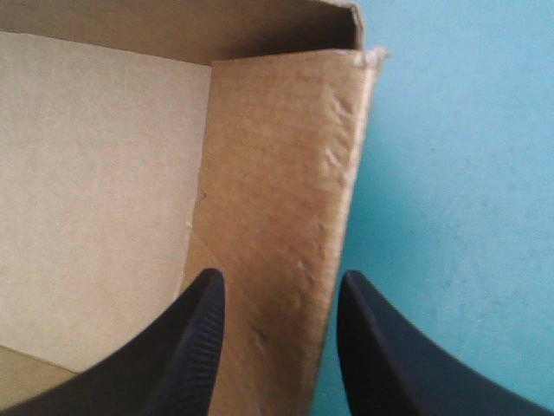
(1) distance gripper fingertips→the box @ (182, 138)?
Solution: Close to 122 mm.
